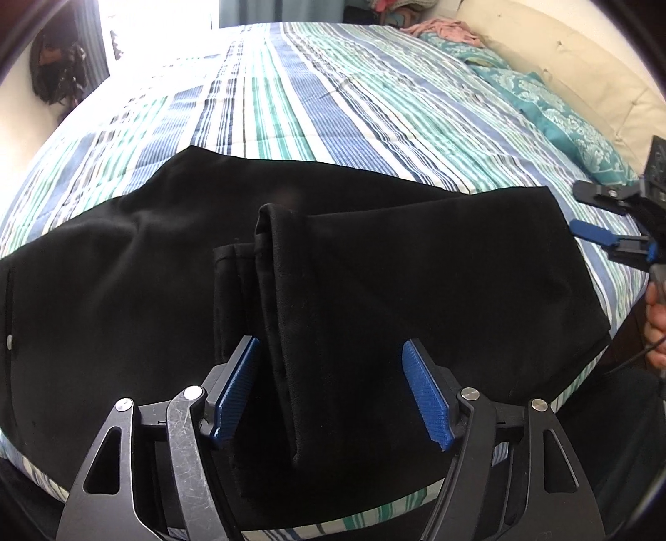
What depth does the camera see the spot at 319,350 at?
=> Estimated at 0.107 m.
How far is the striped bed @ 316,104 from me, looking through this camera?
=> Close to 0.299 m.
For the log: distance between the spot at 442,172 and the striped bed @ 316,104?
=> Approximately 0.196 m.
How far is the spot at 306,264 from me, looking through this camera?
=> Roughly 0.122 m from the viewpoint.
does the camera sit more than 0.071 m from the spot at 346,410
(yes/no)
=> Yes.
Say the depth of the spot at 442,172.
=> Depth: 0.241 m.
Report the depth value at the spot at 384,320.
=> The spot at 384,320 sits about 0.126 m away.
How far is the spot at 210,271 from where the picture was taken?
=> 0.134 m or so.
